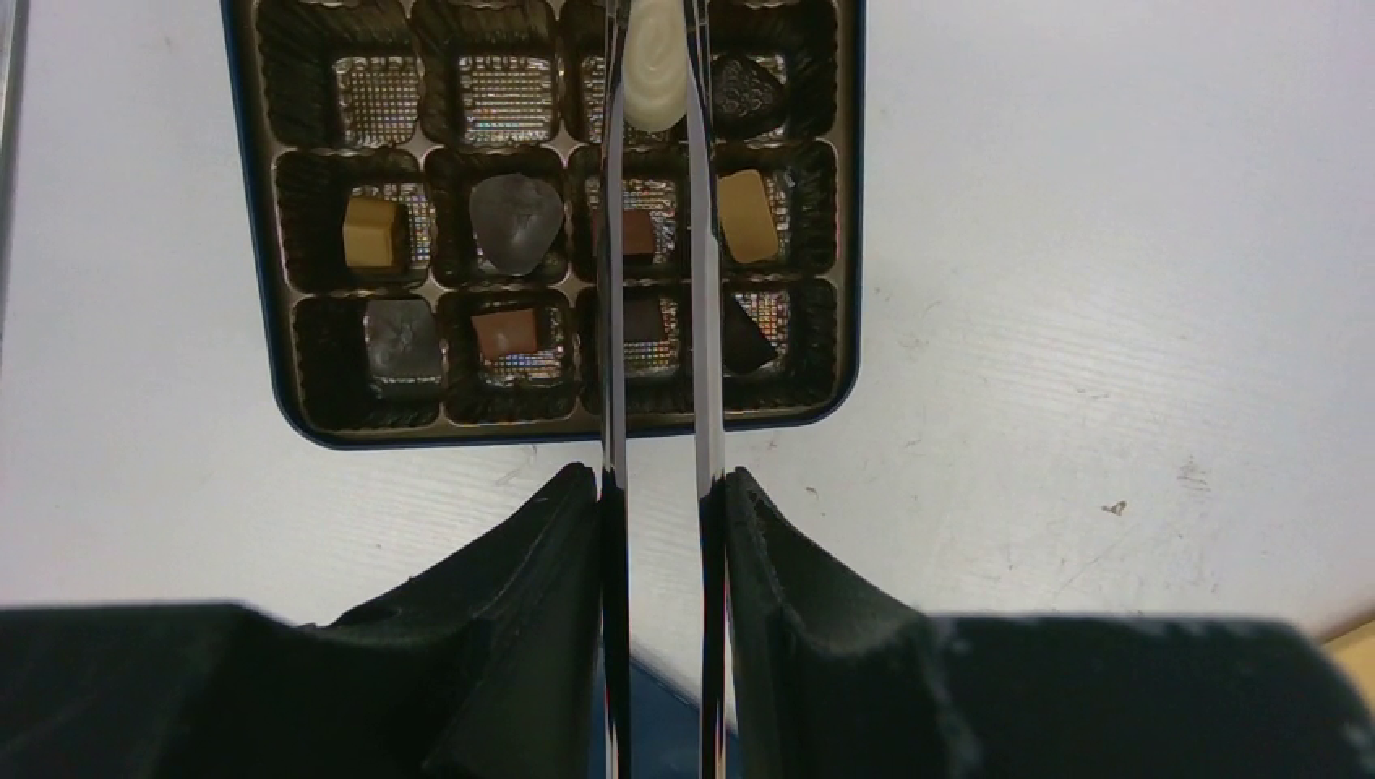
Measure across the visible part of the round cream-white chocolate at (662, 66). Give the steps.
Actual size: about 1.4 cm
Edge pixels: (623, 66), (688, 66)
Size in pixels = 688 - 623 = 65 px
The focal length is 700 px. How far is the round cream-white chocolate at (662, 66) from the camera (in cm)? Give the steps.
Distance from the camera = focal length * actual size / size in pixels = 700 * 1.4 / 65 = 15.1 cm
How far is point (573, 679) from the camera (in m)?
0.10
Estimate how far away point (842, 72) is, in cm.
21.3
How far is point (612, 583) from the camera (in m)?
0.14
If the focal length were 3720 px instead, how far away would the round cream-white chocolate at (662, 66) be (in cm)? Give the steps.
Distance from the camera = focal length * actual size / size in pixels = 3720 * 1.4 / 65 = 80.1 cm
